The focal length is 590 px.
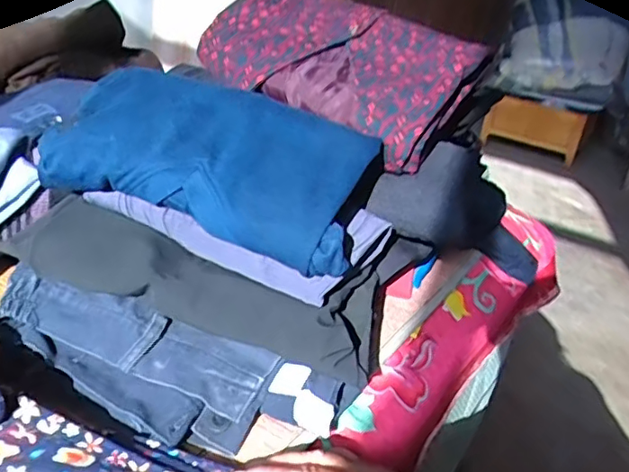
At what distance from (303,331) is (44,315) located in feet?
0.66

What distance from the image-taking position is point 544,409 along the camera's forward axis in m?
1.15

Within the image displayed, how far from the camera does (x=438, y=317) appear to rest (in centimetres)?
59.8

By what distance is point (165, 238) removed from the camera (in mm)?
481

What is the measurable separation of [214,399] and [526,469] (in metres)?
0.84

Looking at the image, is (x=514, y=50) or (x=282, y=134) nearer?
(x=282, y=134)

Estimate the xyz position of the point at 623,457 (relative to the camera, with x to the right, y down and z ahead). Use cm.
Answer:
(57.5, 41.2, 110.3)

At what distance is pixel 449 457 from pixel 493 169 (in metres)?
1.43

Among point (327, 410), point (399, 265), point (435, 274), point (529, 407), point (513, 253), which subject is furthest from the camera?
point (529, 407)

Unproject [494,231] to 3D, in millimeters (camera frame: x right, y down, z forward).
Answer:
(216, -6, 709)

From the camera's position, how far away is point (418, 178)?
0.54 m

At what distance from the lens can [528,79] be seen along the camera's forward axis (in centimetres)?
233.7

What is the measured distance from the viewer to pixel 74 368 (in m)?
0.43

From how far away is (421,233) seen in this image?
52.9 cm

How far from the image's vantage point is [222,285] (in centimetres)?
43.4

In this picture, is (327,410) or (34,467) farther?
(327,410)

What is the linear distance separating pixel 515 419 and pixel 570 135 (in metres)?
1.55

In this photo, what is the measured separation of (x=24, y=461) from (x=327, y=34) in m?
0.43

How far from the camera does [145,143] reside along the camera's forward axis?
46.5 centimetres

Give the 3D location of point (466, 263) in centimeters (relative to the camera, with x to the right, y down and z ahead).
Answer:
(17.6, 3.2, 68.4)

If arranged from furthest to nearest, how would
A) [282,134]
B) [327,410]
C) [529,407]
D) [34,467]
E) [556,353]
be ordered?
[556,353], [529,407], [282,134], [327,410], [34,467]

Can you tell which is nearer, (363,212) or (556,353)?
(363,212)

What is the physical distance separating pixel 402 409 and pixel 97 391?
0.781 feet
